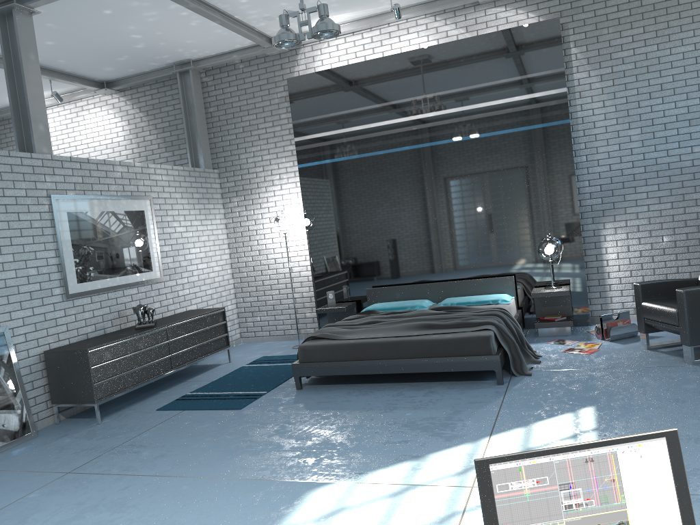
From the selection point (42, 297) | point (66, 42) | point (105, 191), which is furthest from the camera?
point (66, 42)

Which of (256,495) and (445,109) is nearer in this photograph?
(256,495)

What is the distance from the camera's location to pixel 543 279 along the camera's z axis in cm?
708

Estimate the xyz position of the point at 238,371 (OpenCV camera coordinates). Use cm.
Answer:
(-124, 122, 677)

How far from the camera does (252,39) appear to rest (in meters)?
7.43

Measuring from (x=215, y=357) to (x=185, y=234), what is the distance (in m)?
1.64

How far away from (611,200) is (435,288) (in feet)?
7.37

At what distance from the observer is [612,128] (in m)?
6.82

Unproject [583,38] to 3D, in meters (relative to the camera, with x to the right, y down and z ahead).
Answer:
(2.63, -2.52, 6.83)

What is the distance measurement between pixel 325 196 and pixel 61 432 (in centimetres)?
416

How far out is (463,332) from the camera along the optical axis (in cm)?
529

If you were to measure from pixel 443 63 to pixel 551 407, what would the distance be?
450 cm

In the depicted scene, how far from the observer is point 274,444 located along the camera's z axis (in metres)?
4.27

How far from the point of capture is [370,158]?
25.1 feet

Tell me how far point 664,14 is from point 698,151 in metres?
1.52

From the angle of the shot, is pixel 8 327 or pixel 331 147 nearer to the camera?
pixel 8 327

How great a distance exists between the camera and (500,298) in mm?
6676

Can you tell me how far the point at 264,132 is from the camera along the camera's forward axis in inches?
327

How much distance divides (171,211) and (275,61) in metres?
2.48

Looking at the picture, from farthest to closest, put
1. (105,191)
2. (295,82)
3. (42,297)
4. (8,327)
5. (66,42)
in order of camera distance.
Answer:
1. (295,82)
2. (66,42)
3. (105,191)
4. (42,297)
5. (8,327)

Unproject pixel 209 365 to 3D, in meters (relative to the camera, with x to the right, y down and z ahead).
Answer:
(-1.71, 1.26, 7.40)

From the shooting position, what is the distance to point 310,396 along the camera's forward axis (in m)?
5.41

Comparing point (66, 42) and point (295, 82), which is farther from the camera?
point (295, 82)
